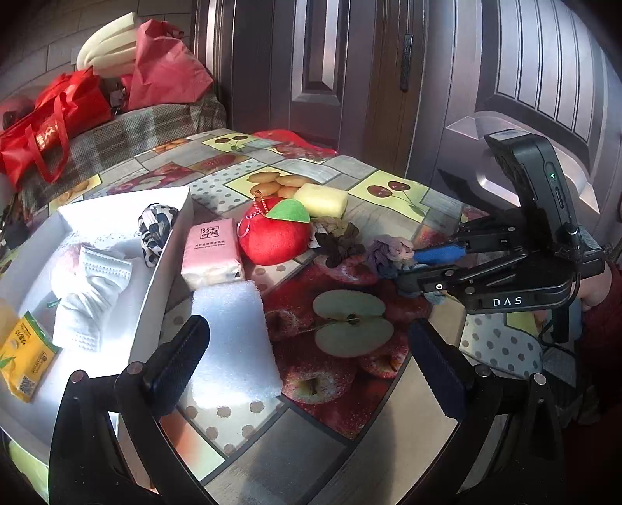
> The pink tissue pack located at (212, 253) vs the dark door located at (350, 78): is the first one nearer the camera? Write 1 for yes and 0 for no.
1
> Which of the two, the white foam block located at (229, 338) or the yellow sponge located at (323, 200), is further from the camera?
yellow sponge
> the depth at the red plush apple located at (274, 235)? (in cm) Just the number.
19
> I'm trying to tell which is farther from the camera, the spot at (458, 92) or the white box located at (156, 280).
spot at (458, 92)
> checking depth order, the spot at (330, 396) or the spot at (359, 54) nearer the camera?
spot at (330, 396)
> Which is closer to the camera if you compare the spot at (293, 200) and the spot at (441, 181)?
spot at (293, 200)
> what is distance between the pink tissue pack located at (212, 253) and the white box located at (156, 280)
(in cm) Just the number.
5
